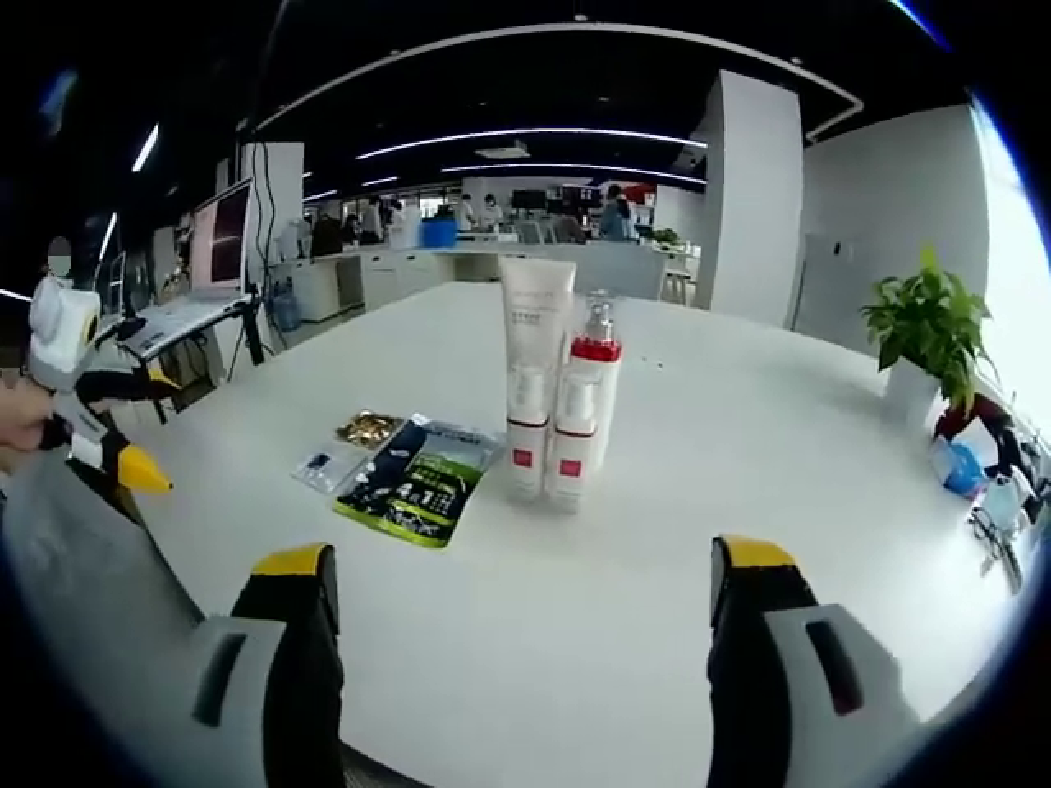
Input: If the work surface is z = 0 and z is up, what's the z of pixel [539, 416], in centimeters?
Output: Its height is 9.0 centimetres.
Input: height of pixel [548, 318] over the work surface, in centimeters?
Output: It's 14.2 centimetres up.
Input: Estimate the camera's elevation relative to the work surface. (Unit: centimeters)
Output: The camera is at 21.6 centimetres.
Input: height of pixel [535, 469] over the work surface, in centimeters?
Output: Its height is 4.5 centimetres.
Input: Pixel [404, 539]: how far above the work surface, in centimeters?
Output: It's 0.0 centimetres up.
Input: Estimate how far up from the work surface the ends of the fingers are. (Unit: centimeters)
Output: I'd estimate 10.7 centimetres.
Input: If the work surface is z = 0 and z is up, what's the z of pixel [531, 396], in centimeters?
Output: Its height is 10.3 centimetres.
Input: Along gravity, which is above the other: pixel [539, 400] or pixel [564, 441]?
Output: It's pixel [539, 400].
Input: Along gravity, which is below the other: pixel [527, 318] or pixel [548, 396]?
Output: It's pixel [548, 396].
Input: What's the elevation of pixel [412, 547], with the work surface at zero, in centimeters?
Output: Its height is 0.0 centimetres.
